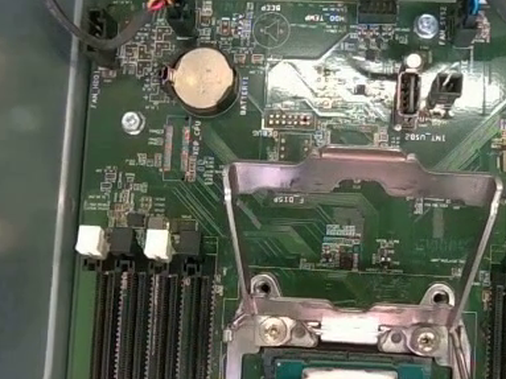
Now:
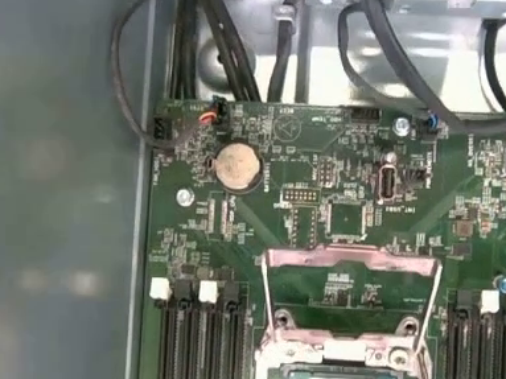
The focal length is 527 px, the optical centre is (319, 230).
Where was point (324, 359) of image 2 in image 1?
[321, 342]
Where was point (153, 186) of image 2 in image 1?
[91, 110]
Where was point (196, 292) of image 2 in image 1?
[141, 245]
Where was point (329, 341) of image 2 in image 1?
[328, 315]
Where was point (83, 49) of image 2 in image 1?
out of view
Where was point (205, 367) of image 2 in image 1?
[156, 353]
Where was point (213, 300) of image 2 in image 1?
[164, 256]
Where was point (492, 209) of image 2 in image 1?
out of view
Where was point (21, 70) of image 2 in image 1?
out of view
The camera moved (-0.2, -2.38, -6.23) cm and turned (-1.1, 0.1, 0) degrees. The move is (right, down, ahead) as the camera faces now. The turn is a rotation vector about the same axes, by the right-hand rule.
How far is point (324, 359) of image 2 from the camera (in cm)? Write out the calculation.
Match in image 1: (321, 342)
Lens distortion: small
Corrected for the turn = (321, 342) rotated by (1.1, -0.1, 0) degrees = (320, 331)
Parallax in y = 331 − 359 = -28 px
Pixels from centre = 331 − 230 = 101 px
Depth = (focal length × move down − pixels from centre × move ahead) ÷ parallax = (527 × (-2.38) − 101 × (-6.23)) ÷ (-28) = (-1254.26 − (-629.23)) ÷ (-28) = -625.03 ÷ (-28) = 22.3 cm
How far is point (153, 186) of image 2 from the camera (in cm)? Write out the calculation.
Match in image 1: (91, 110)
Lens distortion: small
Corrected for the turn = (91, 110) rotated by (1.1, -0.1, 0) degrees = (89, 99)
Parallax in y = 99 − 186 = -87 px
Pixels from centre = 99 − 230 = -131 px
Depth = (focal length × move down − pixels from centre × move ahead) ÷ parallax = (527 × (-2.38) − (-131) × (-6.23)) ÷ (-87) = (-1254.26 − 816.13) ÷ (-87) = -2070.39 ÷ (-87) = 23.8 cm
